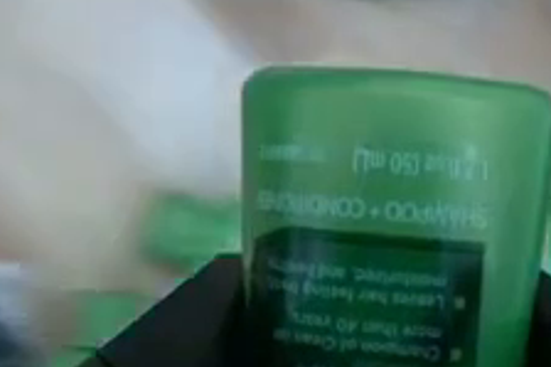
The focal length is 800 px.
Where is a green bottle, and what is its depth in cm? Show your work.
Position in the image: (399, 161)
Edges: (246, 328), (526, 343)
Apparent size = sqrt((526 - 246)^2 + (343 - 328)^2) = 280 px
Real size ≈ 3.0 cm
Depth = focal length * real size / apparent size = 800 * 3.0 / 280 = 8.6 cm
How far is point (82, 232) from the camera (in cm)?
25.6
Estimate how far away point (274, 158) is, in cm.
8.6
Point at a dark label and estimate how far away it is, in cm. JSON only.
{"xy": [360, 299], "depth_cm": 8.2}
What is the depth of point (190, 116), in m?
0.269
